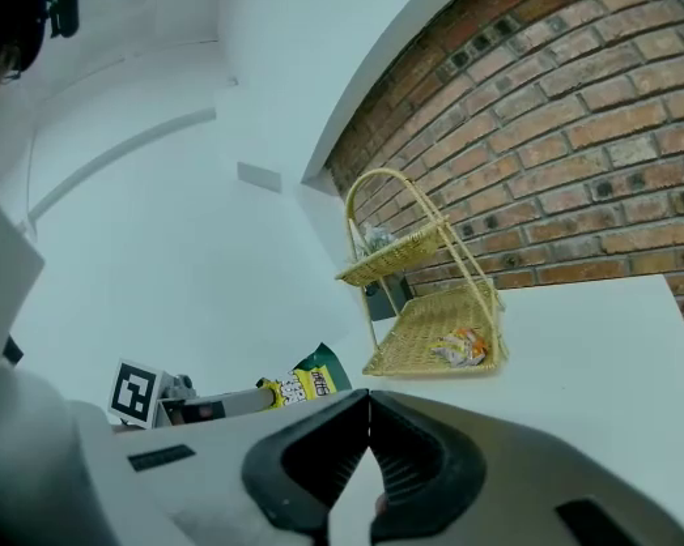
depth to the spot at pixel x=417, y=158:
0.541 m.
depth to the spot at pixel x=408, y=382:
0.301 m.
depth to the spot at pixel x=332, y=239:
0.915 m.
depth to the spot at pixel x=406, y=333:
0.406 m.
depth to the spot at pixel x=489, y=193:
0.409 m.
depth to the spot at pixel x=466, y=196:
0.467 m.
